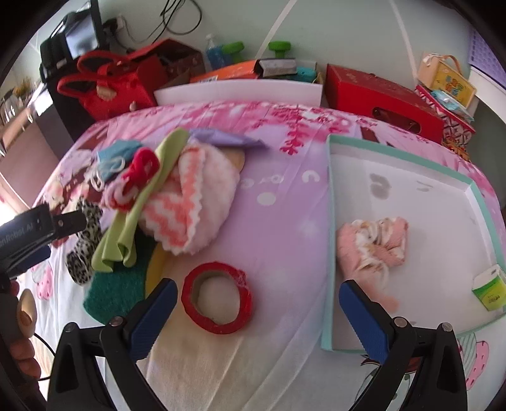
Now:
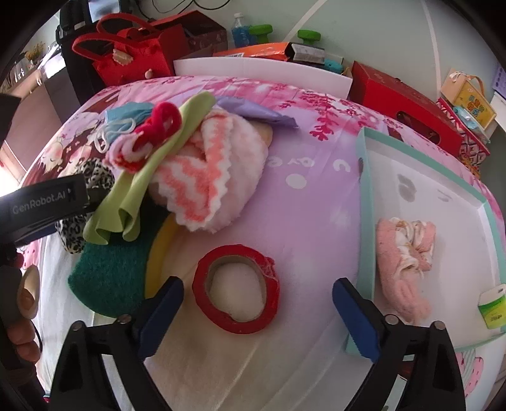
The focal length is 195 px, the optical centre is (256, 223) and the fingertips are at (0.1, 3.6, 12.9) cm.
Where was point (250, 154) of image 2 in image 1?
[221, 181]
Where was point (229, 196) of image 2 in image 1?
[204, 222]
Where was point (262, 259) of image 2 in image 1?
[235, 272]
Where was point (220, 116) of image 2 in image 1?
[194, 149]
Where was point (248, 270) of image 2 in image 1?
[226, 282]
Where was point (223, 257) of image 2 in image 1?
[204, 272]
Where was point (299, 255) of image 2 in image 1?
[271, 266]
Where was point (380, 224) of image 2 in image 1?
[342, 229]
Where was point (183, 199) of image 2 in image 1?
[166, 230]
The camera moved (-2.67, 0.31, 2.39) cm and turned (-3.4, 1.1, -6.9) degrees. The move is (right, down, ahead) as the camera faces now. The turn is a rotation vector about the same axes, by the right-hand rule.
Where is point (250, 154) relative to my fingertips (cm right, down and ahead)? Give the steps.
Same point in image 1: (221, 181)
Lens distortion: small
With the camera's turn undone = (221, 181) rotated by (3.4, -1.1, 6.9) degrees = (223, 164)
Shift in x = 223 - 250 = -27 px
Pixels from centre = 223 - 256 = -33 px
Depth = (focal length · move right - pixels from centre · move ahead) / shift = (195 · (-2.67) - (-33) · 2.39) / (-27) = (-520.65 - (-78.87)) / (-27) = -441.78 / (-27) = 16.4 cm
Right of the camera ≈ -0.5 cm
Down from the camera ≈ -6.1 cm
Offset = (right, down, depth) - fingertips = (-0.5, -6.1, 16.4) - (0.1, 3.6, 12.9) = (-0.6, -9.7, 3.5) cm
Between the fingers? no
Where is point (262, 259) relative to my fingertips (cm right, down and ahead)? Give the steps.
Same point in image 1: (235, 272)
Lens distortion: small
With the camera's turn undone = (235, 272) rotated by (3.4, -1.1, 6.9) degrees = (227, 257)
Shift in x = 227 - 262 = -35 px
Pixels from centre = 227 - 256 = -29 px
Depth = (focal length · move right - pixels from centre · move ahead) / shift = (195 · (-2.67) - (-29) · 2.39) / (-35) = (-520.65 - (-69.31)) / (-35) = -451.34 / (-35) = 12.9 cm
Right of the camera = (x - centre x) · depth / focal length = (262 - 256) · 12.9 / 195 = 0.4 cm
Down from the camera = (y - centre y) · depth / focal length = (259 - 223) · 12.9 / 195 = 2.4 cm
Offset = (right, down, depth) - fingertips = (0.4, 2.4, 12.9) - (0.1, 3.6, 12.9) = (0.3, -1.2, 0.0) cm
Between the fingers? maybe
